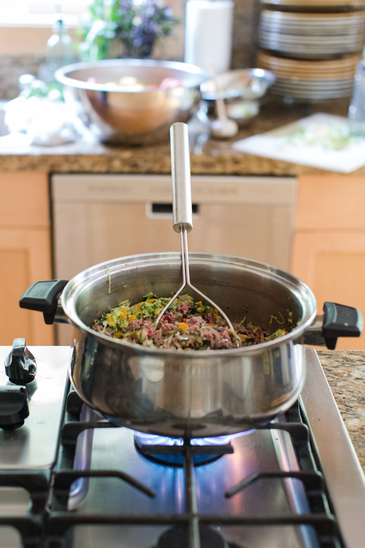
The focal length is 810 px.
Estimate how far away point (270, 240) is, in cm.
196.2
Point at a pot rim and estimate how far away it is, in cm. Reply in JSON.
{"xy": [194, 258], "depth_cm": 111.1}
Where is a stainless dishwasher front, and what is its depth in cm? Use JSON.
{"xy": [150, 220], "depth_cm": 194.4}
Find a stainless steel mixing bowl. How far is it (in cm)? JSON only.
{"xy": [132, 105], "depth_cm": 185.9}
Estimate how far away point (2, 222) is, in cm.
195.0
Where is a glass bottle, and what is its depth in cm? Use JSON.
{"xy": [59, 46], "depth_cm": 223.1}
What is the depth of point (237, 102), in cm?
207.2
